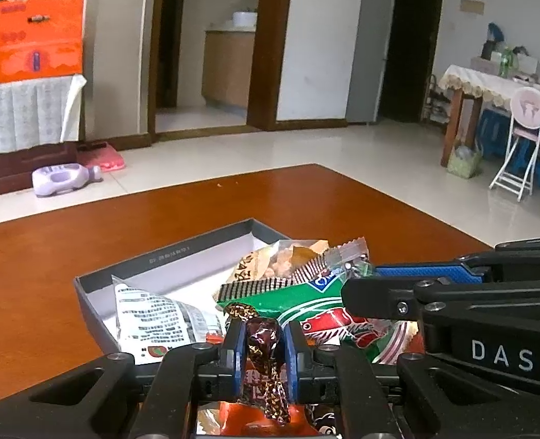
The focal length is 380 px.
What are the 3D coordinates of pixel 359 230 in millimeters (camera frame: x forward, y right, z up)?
(452, 107, -13)

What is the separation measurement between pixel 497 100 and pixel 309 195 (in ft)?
7.25

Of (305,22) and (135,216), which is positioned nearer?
(135,216)

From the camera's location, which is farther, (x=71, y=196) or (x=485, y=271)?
(x=71, y=196)

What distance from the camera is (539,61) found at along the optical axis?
3.02 m

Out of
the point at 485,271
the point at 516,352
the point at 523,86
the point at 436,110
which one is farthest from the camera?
the point at 436,110

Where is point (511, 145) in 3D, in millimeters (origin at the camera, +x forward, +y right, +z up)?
(2186, 1637, 512)

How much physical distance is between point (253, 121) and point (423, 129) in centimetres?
206.1

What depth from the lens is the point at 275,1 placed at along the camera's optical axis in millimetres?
2490

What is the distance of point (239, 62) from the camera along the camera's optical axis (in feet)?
10.19

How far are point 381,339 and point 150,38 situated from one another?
223.4 cm

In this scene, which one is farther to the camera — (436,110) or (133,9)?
(436,110)

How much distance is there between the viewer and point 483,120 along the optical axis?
121.83 inches

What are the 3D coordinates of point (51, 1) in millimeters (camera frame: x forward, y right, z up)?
(1206, -902, 916)

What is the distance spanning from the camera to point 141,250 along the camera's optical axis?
1.161 feet

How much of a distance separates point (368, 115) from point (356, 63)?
0.59 meters

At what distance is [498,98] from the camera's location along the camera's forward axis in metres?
2.04

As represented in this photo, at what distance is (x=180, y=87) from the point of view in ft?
11.55

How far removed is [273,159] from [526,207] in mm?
1637

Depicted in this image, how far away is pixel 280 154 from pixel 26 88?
1.51 m

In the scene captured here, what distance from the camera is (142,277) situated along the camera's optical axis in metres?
0.27

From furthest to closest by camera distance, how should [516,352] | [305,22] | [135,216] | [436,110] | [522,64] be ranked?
[436,110]
[522,64]
[305,22]
[135,216]
[516,352]

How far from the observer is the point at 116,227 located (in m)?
0.39
